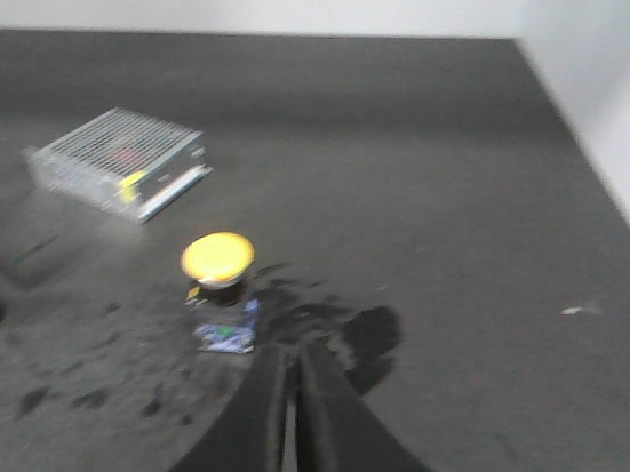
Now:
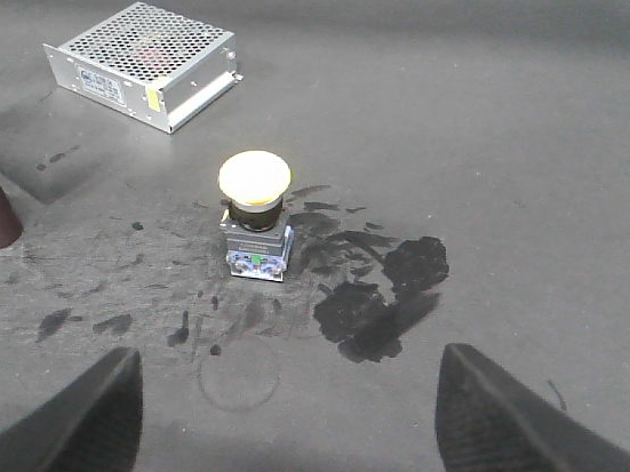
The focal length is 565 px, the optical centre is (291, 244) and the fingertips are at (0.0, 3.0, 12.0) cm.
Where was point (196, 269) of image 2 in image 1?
[168, 344]
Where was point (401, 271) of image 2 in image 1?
[358, 338]
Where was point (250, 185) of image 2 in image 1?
[213, 263]
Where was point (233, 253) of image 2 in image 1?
[203, 327]
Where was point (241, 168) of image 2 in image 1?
[206, 249]
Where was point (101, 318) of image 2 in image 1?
[77, 394]
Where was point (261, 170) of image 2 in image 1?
[224, 249]
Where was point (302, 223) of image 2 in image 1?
[267, 298]
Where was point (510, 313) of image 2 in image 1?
[460, 373]
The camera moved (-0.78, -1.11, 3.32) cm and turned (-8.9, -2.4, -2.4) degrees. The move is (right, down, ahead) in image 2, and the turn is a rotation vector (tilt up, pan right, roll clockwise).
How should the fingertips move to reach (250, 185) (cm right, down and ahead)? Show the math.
Match in image 1: (213, 263)
Lens distortion: small
Without the rotation = (213, 263) rotated by (8.9, 2.4, 2.4) degrees = (238, 172)
Shift in y = 172 - 185 = -13 px
Pixels from centre = 172 - 244 = -72 px
Depth = (focal length × move down - pixels from centre × move ahead) / shift = (565 × (-1.11) - (-72) × 3.32) / (-13) = (-627.15 - (-239.04)) / (-13) = -388.11 / (-13) = 29.9 cm
Right of the camera = (x - centre x) × depth / focal length = (250 - 291) × 29.9 / 565 = -2.2 cm
Down from the camera = (y - centre y) × depth / focal length = (185 - 244) × 29.9 / 565 = -3.1 cm
From the fingertips = (right, down, depth) - fingertips = (-2.2, -3.1, 29.9) - (0.0, 3.0, 12.0) = (-2.2, -6.1, 17.9) cm
Between the fingers? no
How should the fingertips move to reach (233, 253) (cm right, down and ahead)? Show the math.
Match in image 1: (203, 327)
Lens distortion: small
Without the rotation = (203, 327) rotated by (8.9, 2.4, 2.4) degrees = (226, 235)
Shift in y = 235 - 253 = -18 px
Pixels from centre = 235 - 244 = -9 px
Depth = (focal length × move down - pixels from centre × move ahead) / shift = (565 × (-1.11) - (-9) × 3.32) / (-18) = (-627.15 - (-29.88)) / (-18) = -597.27 / (-18) = 33.2 cm
Right of the camera = (x - centre x) × depth / focal length = (233 - 291) × 33.2 / 565 = -3.4 cm
Down from the camera = (y - centre y) × depth / focal length = (253 - 244) × 33.2 / 565 = 0.5 cm
From the fingertips = (right, down, depth) - fingertips = (-3.4, 0.5, 33.2) - (0.0, 3.0, 12.0) = (-3.4, -2.5, 21.2) cm
Between the fingers? no
